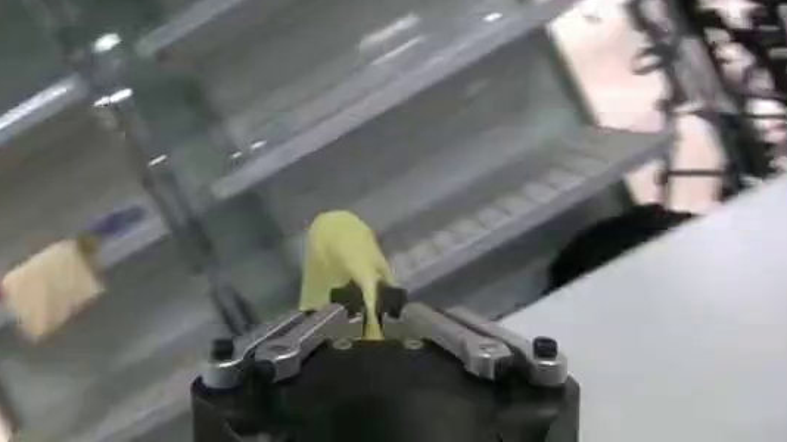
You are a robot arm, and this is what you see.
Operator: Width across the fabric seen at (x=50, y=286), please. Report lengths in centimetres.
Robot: 19.3
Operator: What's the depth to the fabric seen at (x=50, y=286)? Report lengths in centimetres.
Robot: 101.7
